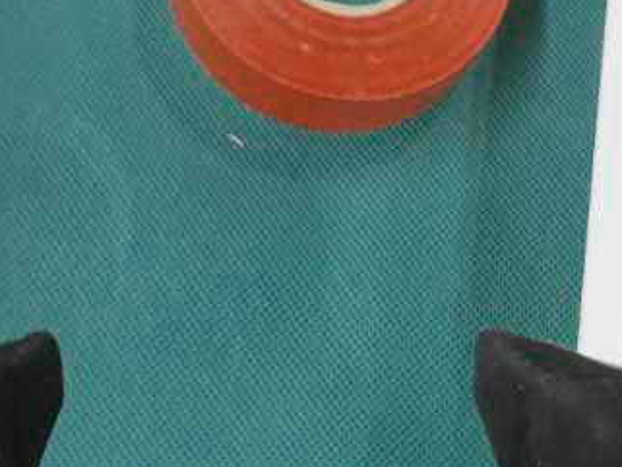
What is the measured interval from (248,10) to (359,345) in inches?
2.83

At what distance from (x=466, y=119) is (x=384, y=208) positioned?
2.9 centimetres

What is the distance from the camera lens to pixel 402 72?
26.0 centimetres

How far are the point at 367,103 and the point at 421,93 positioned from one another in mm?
12

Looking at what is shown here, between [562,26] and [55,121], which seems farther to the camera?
[562,26]

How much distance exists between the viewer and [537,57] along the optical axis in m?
0.29

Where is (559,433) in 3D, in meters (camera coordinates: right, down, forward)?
(0.024, 0.020, 0.124)

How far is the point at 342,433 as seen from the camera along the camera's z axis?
25.5 centimetres

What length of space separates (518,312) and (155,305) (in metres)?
0.08

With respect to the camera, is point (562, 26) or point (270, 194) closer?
point (270, 194)

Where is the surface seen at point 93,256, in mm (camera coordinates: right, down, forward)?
(-44, 5, 257)

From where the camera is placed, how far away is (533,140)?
0.927 feet

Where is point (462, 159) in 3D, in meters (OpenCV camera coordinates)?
(0.033, -0.016, 0.279)

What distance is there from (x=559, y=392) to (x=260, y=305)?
0.460ft

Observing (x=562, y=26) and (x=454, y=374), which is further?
(x=562, y=26)

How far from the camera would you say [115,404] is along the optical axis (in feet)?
0.82

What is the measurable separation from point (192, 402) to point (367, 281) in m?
0.04

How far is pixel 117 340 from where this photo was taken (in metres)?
0.25

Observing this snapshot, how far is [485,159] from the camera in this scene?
0.918ft

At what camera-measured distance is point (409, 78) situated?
0.26 m

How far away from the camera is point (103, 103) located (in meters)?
0.27
